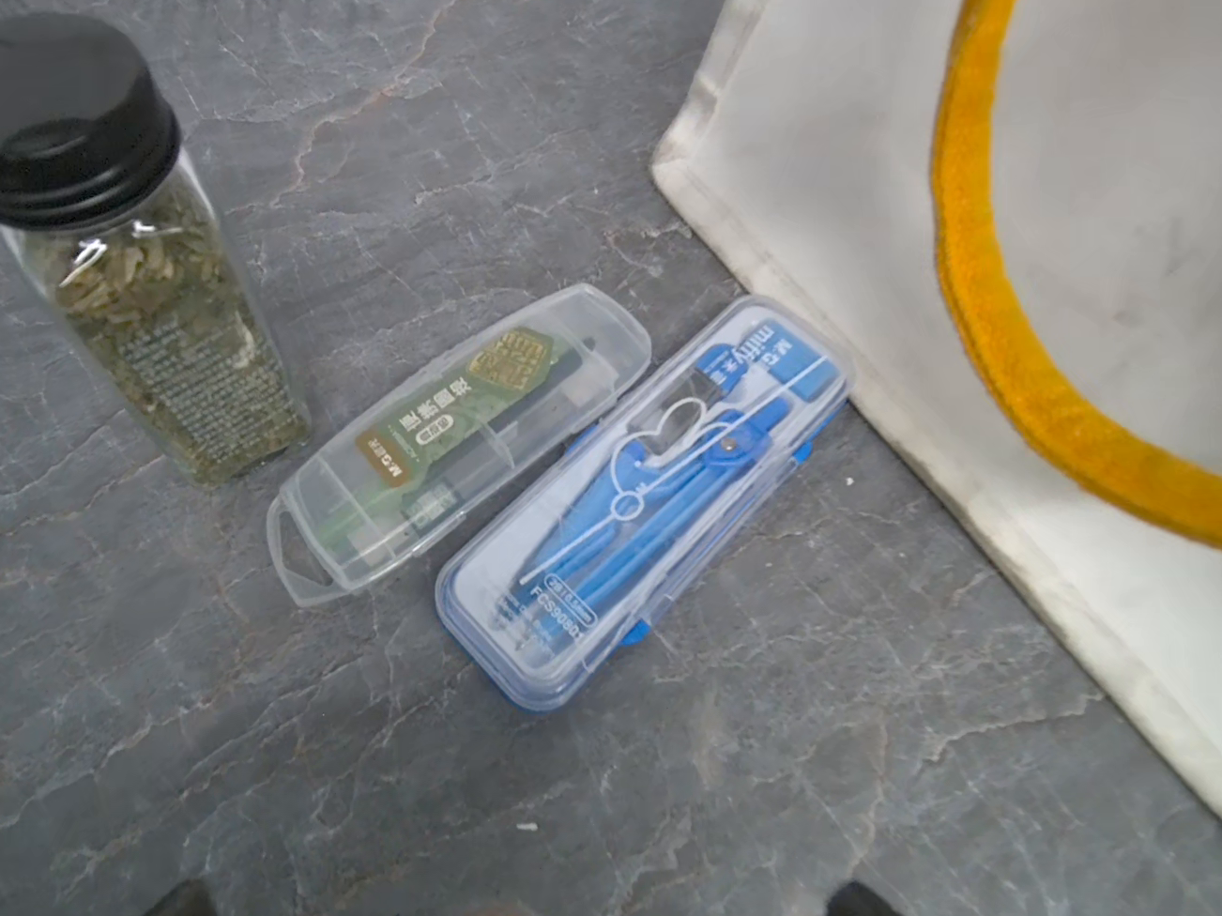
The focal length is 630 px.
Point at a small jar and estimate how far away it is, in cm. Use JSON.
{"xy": [44, 114], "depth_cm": 11.6}
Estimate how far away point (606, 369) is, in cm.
20.9
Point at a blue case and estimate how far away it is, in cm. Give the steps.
Location: (557, 588)
Opposite edges: (586, 432), (708, 560)
Apparent size = sqrt((708 - 586)**2 + (560 - 432)**2) = 177 px
Real size ~ 5.3 cm
Depth = focal length * real size / apparent size = 630 * 5.3 / 177 = 18.9 cm
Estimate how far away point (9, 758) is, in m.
0.172
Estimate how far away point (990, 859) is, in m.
0.170
